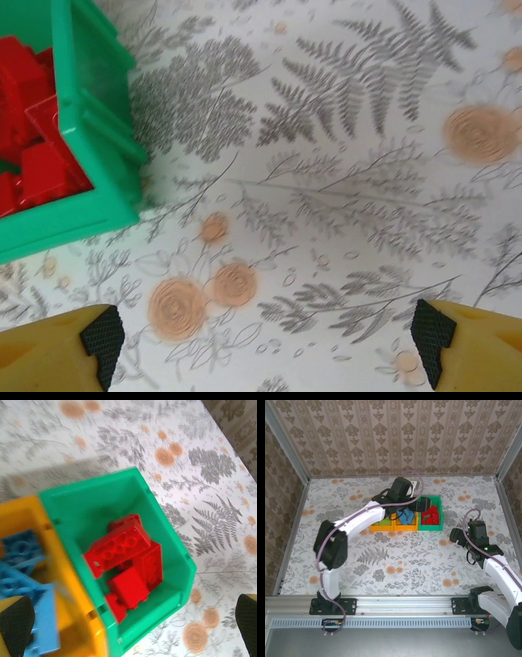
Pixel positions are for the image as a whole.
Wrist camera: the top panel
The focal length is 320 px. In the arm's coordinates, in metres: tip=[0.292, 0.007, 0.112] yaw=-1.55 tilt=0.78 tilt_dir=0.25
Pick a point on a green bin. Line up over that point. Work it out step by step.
Green bin: pixel (90, 122)
Going straight down, the gripper lands at: (305, 308)
Offset right in the picture ~ -0.101 m
Offset up in the picture ~ 0.097 m
Picture right, in the arm's axes = (cos(yaw), sin(yaw)) = (cos(-1.55), sin(-1.55)) = (0.021, -1.000)
Picture up, in the arm's axes = (-sin(yaw), cos(yaw)) = (1.000, 0.021)
Move = offset right * picture right + offset up * picture up = -0.101 * (0.021, -1.000) + 0.097 * (1.000, 0.021) = (0.095, 0.103) m
Target = tip + move = (0.292, 0.007) + (0.095, 0.103) = (0.387, 0.110) m
Distance to move = sqrt(0.095**2 + 0.103**2) = 0.140 m
Lined up already (within 0.02 m)? 0.140 >= 0.02, so no
